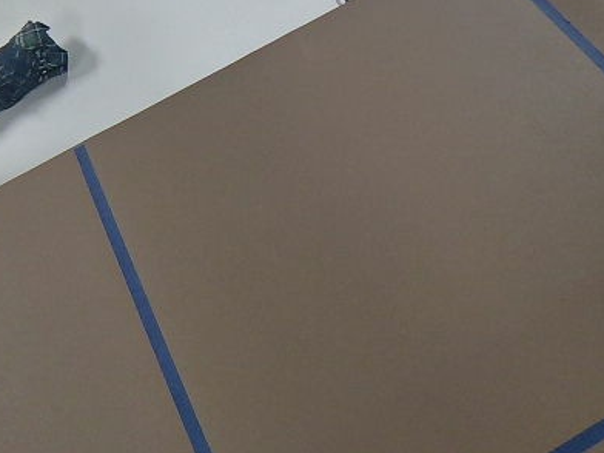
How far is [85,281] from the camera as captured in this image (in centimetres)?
56.2

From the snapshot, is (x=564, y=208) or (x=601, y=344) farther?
(x=564, y=208)

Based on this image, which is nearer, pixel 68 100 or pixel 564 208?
pixel 564 208

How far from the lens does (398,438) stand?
1.532 ft

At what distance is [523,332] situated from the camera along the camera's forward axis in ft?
1.573

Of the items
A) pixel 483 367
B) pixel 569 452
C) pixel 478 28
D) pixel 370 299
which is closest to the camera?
pixel 569 452

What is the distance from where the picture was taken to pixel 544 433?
1.477 feet

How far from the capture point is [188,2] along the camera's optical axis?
2.660 ft

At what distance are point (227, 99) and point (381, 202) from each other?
16.9 centimetres

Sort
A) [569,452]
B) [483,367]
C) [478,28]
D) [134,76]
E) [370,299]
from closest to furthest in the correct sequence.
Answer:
[569,452], [483,367], [370,299], [478,28], [134,76]

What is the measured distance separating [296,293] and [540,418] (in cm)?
18.3

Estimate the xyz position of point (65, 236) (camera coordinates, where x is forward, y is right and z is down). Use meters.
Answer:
(0.584, -0.190, 0.008)

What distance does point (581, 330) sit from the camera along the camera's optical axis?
472 millimetres

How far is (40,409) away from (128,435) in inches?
2.82

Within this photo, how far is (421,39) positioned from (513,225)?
18.8 centimetres

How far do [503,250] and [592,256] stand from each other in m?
0.060

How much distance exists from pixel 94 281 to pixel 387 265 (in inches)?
8.87

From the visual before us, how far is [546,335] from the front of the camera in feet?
1.560

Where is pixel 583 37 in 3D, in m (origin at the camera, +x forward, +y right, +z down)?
(0.569, 0.229, -0.153)

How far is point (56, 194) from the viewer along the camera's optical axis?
0.603 meters

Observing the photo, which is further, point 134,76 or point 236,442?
point 134,76

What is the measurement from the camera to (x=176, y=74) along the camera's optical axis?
767 millimetres

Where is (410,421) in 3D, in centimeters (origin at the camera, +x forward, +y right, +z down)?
(47.0, 7.0, 12.6)
